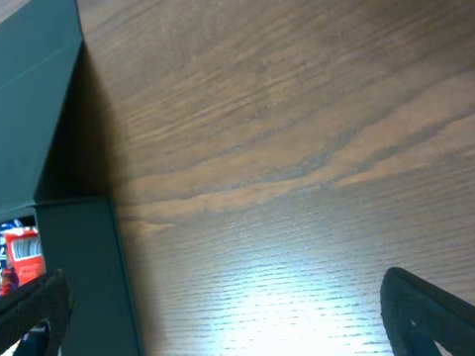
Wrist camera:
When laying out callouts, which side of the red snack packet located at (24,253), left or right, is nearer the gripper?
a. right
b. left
a. right

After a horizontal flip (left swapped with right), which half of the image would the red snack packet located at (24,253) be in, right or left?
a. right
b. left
a. right

